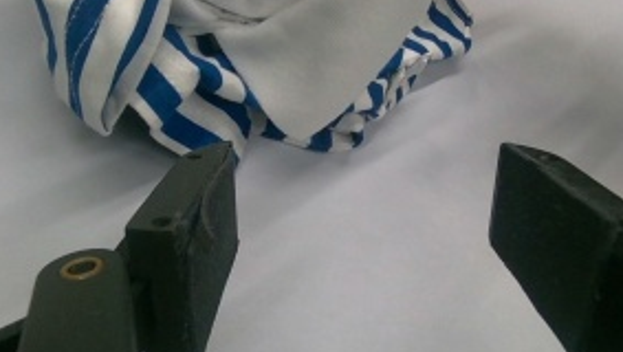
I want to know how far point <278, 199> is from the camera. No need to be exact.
The depth of point <278, 199> is 18 cm.
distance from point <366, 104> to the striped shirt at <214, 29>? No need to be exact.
Measured point to point, point <366, 104> and the striped shirt at <214, 29> are 7 cm apart.
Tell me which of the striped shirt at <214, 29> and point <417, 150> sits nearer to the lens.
Between the striped shirt at <214, 29> and point <417, 150>, the one more in the foreground is the striped shirt at <214, 29>.
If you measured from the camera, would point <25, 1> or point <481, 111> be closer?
In the comparison between point <25, 1> and point <481, 111>, the closer to the camera is point <25, 1>.
